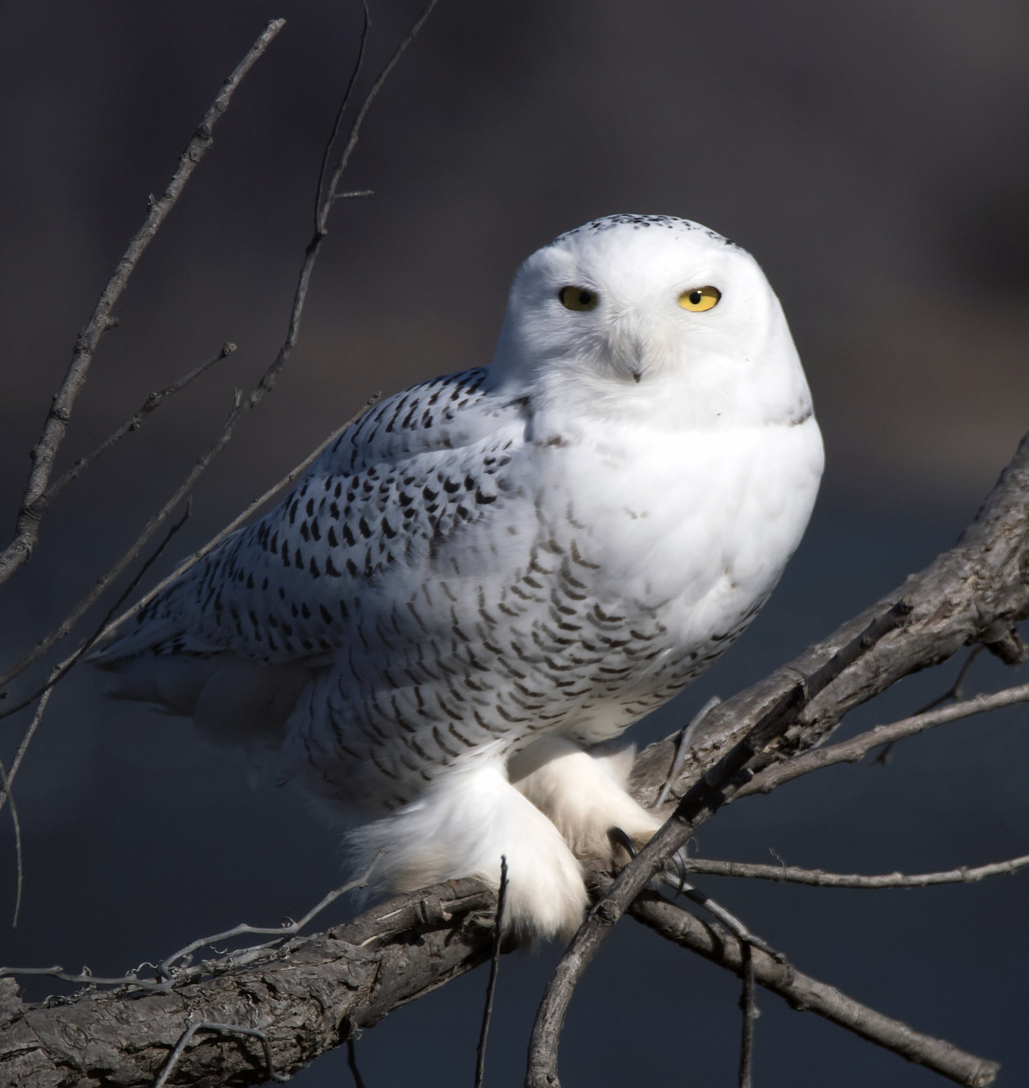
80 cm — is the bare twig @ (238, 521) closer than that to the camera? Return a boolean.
false
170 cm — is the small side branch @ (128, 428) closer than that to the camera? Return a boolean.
true
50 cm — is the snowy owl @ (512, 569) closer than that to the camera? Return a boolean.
false
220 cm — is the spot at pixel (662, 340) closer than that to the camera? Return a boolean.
true
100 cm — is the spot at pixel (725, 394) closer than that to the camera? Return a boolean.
false
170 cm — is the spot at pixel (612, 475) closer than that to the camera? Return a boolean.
true
